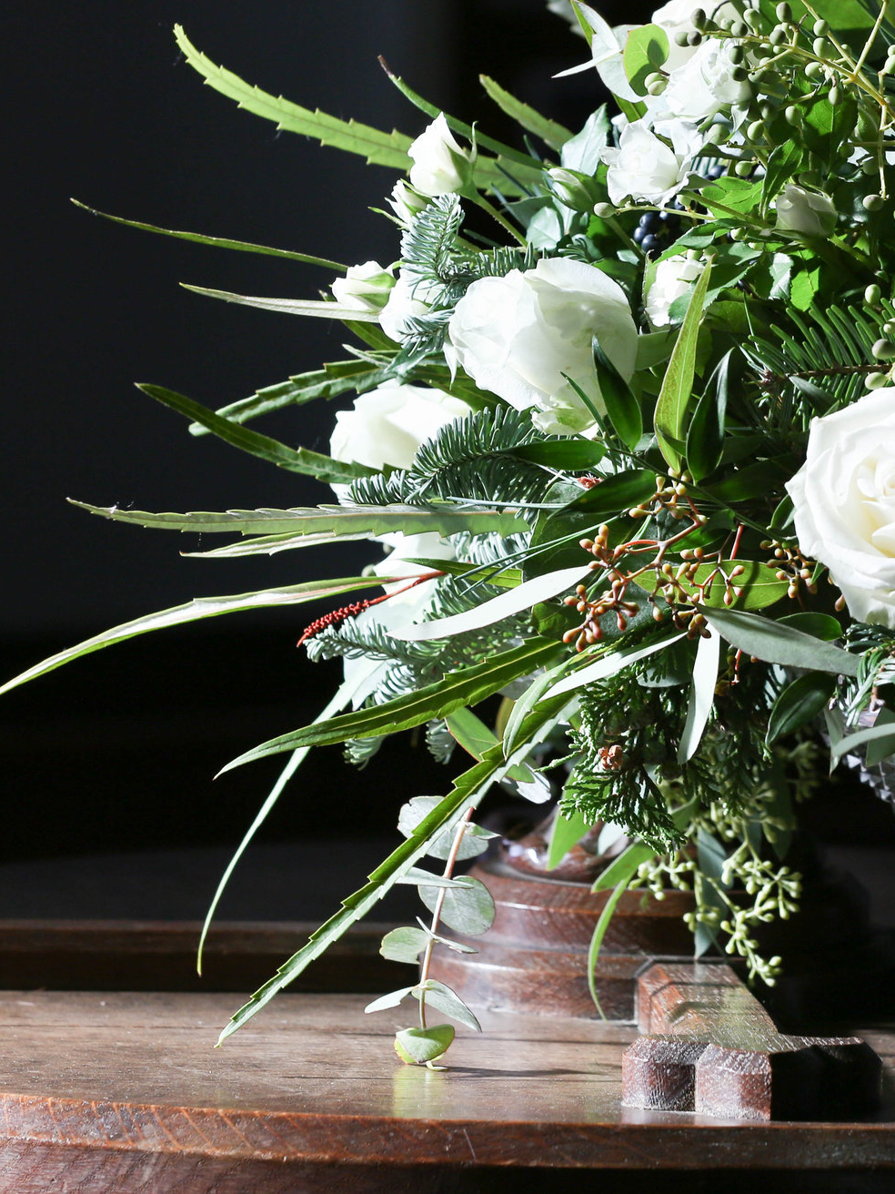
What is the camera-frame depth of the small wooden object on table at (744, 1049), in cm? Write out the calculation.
Edges: (626, 1049), (881, 1074)
Actual size across the line of sight: about 6.8 cm
Size in pixels = sqrt((881 - 626)^2 + (1074 - 1049)^2) = 256 px
Focal length: about 6100 px
Depth = focal length * actual size / size in pixels = 6100 * 6.8 / 256 = 162.0 cm
